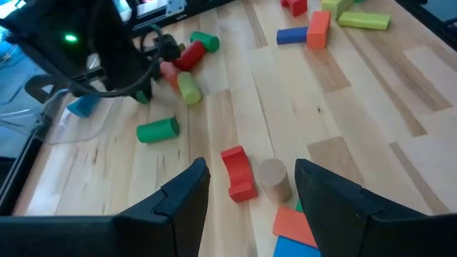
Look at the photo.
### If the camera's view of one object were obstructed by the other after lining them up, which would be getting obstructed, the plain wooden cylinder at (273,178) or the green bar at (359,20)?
The green bar

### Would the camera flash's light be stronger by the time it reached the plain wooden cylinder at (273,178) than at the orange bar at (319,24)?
Yes

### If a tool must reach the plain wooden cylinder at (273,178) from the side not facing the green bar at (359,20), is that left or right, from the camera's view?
Left

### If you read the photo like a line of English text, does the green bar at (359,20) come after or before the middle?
After

